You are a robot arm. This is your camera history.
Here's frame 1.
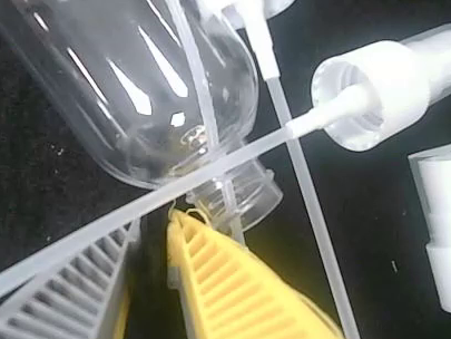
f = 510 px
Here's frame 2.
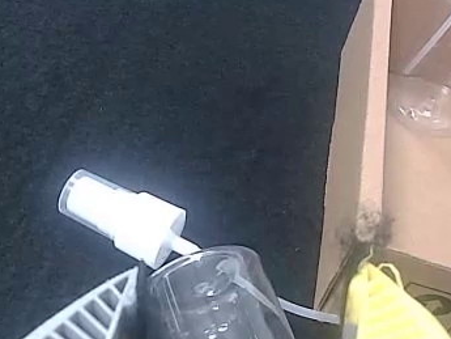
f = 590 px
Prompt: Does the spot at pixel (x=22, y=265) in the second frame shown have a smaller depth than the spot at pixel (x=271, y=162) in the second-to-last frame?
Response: no

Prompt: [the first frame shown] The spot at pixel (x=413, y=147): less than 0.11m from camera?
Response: no

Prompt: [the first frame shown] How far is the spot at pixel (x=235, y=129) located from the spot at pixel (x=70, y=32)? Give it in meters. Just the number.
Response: 0.041

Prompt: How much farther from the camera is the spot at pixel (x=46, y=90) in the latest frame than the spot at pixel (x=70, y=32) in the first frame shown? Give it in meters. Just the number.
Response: 0.168

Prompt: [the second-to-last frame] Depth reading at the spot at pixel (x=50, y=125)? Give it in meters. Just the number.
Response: 0.135

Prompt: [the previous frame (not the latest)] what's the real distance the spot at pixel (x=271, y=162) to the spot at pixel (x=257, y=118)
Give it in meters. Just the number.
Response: 0.013

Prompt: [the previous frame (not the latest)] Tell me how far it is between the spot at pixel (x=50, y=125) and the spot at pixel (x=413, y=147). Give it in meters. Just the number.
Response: 0.102

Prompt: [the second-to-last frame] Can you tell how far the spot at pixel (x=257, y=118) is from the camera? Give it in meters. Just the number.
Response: 0.140

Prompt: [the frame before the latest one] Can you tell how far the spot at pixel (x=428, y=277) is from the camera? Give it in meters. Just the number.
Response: 0.145

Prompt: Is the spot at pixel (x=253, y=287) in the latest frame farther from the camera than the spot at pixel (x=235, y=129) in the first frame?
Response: yes

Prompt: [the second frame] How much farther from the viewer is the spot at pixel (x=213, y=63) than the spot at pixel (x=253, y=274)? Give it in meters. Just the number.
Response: 0.122

